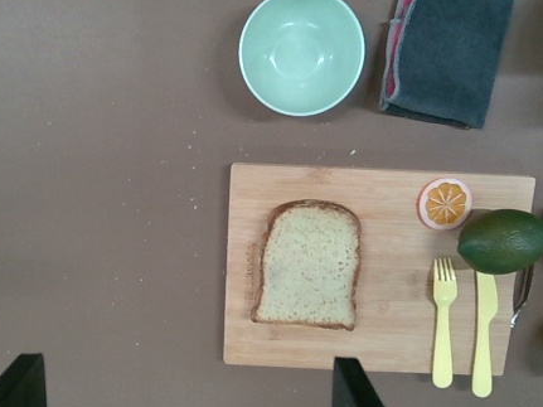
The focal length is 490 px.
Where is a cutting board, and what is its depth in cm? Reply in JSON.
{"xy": [389, 339], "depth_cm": 55.8}
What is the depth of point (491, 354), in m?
0.556
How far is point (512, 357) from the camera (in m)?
0.571
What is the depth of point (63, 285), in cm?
57.4
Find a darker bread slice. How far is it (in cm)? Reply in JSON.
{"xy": [311, 248], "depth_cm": 53.6}
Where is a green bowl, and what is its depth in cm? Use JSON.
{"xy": [302, 44], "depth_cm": 49.6}
